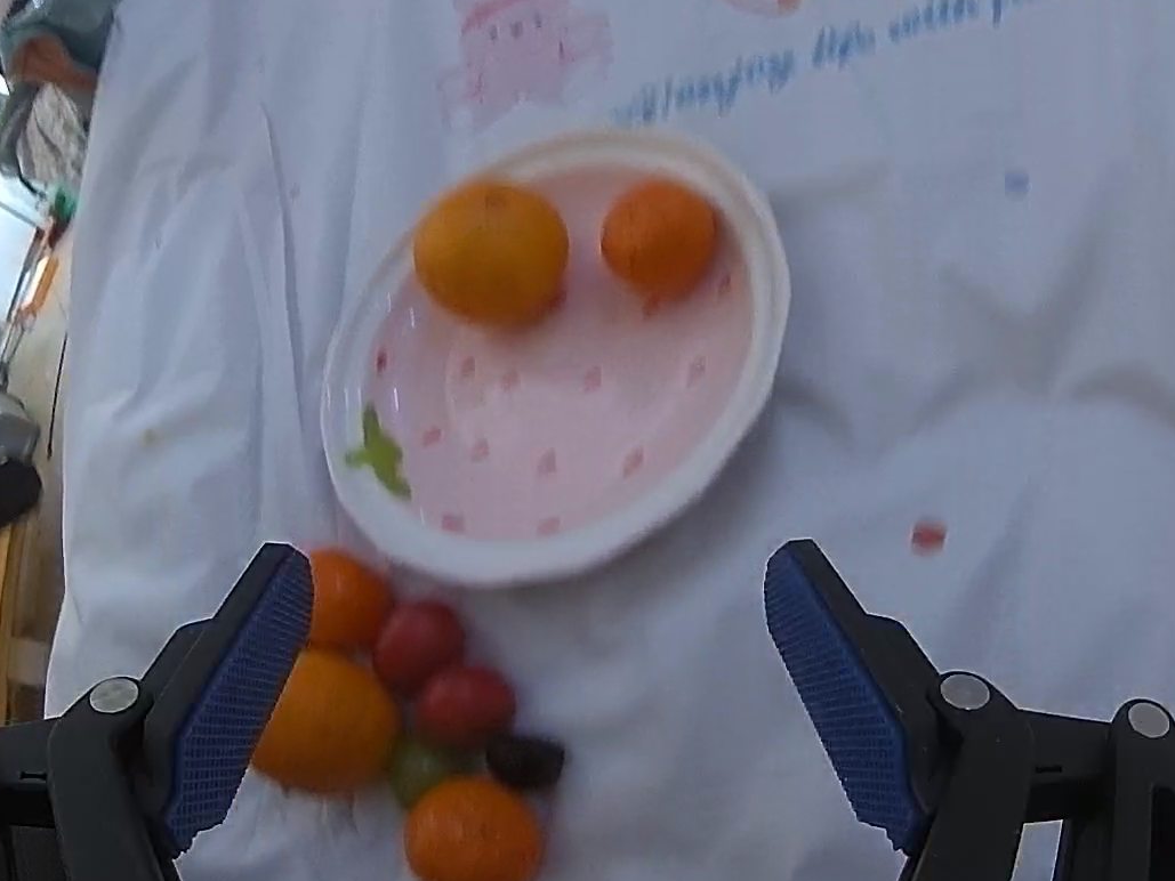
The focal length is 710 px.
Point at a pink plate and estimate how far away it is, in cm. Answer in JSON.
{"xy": [681, 474], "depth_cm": 21.4}
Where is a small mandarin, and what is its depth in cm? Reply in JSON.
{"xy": [659, 239], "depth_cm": 24.9}
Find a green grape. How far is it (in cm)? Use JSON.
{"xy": [418, 770], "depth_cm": 21.0}
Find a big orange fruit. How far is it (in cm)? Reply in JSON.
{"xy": [328, 721], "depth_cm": 20.7}
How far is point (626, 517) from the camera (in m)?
0.216
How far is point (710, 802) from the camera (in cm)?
17.0
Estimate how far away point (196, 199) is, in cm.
45.6
